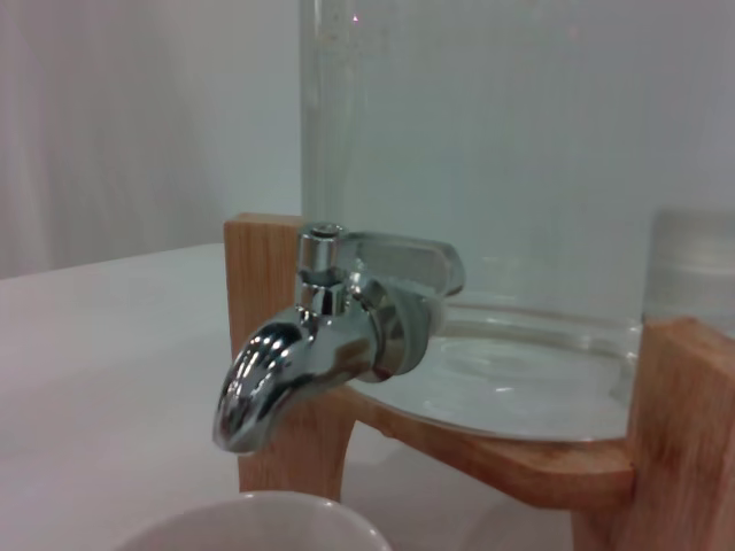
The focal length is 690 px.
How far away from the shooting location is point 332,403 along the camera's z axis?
0.797 ft

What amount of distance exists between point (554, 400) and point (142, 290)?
45.6 cm

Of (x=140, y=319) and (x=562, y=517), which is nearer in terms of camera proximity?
(x=562, y=517)

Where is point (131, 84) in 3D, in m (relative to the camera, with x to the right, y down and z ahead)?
(-0.287, -0.230, 0.827)

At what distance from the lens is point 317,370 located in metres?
0.185

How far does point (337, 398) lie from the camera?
238 millimetres

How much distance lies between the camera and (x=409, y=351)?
20.1 centimetres

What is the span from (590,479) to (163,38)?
0.693 m

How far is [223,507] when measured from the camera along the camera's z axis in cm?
19.8

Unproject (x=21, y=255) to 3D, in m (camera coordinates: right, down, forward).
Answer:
(-0.648, -0.043, 1.285)

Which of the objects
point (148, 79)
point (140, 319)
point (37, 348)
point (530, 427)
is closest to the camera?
point (530, 427)

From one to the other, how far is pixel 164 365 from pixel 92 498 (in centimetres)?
14.0

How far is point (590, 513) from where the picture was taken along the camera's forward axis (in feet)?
0.703

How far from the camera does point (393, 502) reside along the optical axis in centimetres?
34.1

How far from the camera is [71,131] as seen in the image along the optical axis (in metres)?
0.991

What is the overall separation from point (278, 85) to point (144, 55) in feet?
0.857

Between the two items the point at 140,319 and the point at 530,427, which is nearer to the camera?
the point at 530,427

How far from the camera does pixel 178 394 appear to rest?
432 mm

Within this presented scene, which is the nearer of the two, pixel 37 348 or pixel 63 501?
pixel 63 501

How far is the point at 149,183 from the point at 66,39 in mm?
262

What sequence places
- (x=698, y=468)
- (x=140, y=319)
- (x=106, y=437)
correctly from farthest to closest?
1. (x=140, y=319)
2. (x=106, y=437)
3. (x=698, y=468)

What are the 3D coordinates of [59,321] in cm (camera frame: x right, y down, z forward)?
(-23.7, 3.2, 52.6)
